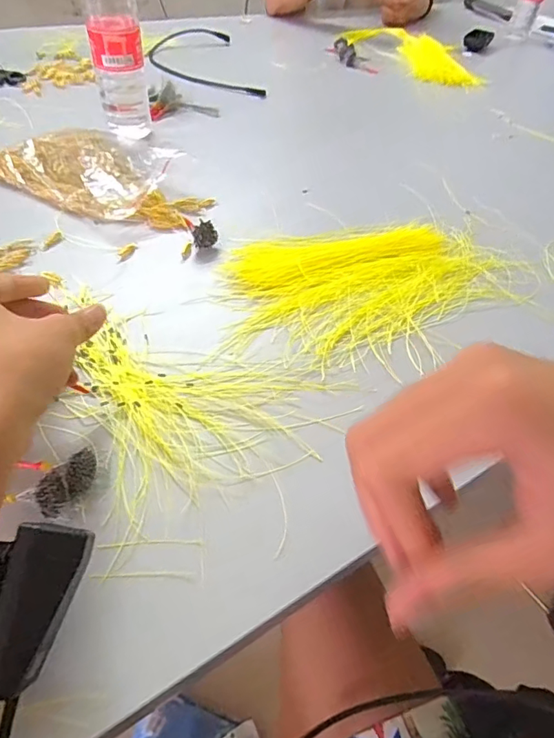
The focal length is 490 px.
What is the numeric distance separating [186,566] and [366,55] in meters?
1.049

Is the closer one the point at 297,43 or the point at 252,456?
the point at 252,456

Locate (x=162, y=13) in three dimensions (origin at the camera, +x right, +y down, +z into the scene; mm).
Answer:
(-405, -1256, 1743)

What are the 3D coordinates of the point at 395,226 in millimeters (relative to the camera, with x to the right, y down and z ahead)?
(133, -160, 556)

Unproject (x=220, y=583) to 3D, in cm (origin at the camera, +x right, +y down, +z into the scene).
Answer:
(-3.2, 12.3, 28.2)

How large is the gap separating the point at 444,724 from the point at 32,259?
546 mm

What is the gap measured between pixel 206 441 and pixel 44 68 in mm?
779

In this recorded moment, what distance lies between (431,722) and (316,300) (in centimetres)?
37.1

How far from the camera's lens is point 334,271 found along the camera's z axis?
48.5cm

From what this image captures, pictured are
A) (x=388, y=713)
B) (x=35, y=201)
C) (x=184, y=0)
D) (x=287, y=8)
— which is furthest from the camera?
(x=184, y=0)

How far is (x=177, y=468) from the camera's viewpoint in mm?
324

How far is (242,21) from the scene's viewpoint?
1066mm

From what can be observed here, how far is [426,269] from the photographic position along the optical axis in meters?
0.498

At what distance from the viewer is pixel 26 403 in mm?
244

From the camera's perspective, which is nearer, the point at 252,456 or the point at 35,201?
the point at 252,456

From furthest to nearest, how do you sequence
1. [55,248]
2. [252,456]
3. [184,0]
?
1. [184,0]
2. [55,248]
3. [252,456]

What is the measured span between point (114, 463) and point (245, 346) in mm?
145

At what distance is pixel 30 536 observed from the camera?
222mm

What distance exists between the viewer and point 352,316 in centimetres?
44.7

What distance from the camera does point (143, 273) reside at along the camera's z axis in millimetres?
476

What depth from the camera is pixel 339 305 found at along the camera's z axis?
455 millimetres

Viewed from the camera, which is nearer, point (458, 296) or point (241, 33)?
point (458, 296)

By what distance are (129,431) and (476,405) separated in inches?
9.69
